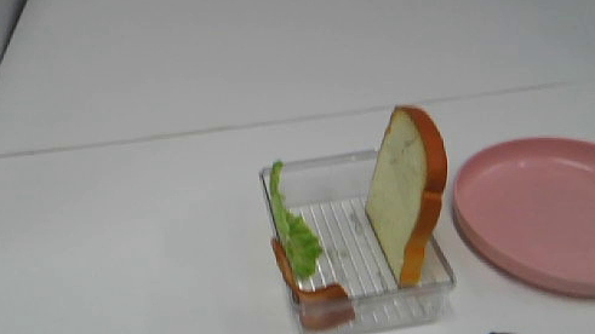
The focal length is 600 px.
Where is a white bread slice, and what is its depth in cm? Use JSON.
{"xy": [410, 170], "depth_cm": 50.3}
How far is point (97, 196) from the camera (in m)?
0.667
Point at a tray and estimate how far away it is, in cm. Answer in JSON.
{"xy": [324, 190], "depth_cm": 63.1}
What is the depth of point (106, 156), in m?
0.725
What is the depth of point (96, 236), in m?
0.617
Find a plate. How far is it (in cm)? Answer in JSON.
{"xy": [559, 211], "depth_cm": 60.0}
